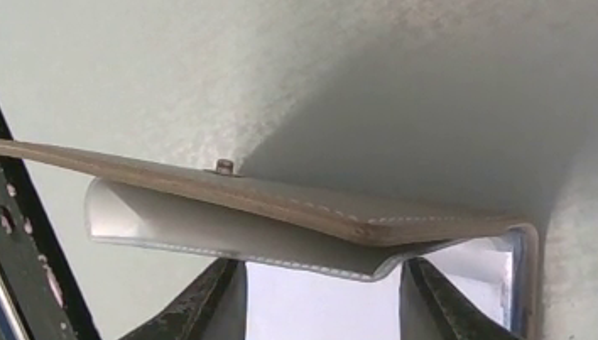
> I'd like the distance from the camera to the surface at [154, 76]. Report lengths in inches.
Around 9.6 inches.
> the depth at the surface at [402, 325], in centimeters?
Depth: 13.8 centimeters.
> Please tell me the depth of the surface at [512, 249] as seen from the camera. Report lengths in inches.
Approximately 6.7 inches.
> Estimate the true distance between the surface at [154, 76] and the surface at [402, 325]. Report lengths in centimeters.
Best guess: 14.0 centimeters.
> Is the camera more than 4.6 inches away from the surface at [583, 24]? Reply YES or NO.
YES
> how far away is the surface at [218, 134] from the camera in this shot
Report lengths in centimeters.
About 23.3 centimeters from the camera.
